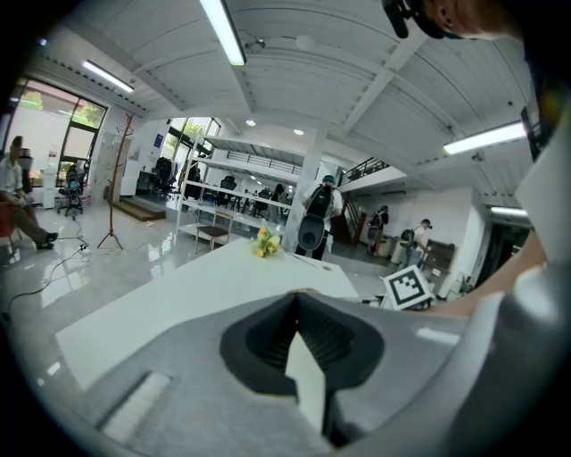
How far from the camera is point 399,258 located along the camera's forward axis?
11.565 ft

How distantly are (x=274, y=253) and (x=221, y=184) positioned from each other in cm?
310.1

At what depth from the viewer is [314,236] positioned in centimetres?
163.2

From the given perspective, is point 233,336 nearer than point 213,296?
Yes

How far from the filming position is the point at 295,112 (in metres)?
2.156

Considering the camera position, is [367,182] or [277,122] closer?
[277,122]

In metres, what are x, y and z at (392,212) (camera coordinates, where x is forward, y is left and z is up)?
(4.283, -3.823, 0.542)

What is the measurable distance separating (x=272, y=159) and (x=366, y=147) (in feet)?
6.378

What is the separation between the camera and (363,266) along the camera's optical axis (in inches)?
112.96

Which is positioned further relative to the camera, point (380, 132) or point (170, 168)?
point (170, 168)

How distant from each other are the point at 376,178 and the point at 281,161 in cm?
342.1

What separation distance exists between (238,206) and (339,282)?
3.582 metres

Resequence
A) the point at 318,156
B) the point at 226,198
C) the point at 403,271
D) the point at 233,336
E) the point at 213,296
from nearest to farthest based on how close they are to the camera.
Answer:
1. the point at 233,336
2. the point at 403,271
3. the point at 213,296
4. the point at 318,156
5. the point at 226,198

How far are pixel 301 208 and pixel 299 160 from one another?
0.823 m

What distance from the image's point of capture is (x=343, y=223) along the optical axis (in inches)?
176.16

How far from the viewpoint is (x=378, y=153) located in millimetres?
2349

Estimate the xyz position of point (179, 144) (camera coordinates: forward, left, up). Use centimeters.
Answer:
(360.7, 395.5, 301.9)

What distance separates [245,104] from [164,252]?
111.92 inches

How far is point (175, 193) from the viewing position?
3.290 m

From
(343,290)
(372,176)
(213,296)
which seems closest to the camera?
(213,296)

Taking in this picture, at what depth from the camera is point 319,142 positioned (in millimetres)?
2219

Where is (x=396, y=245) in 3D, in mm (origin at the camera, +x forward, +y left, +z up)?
(3699, -3505, -605)

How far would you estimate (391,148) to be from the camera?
2.256 meters
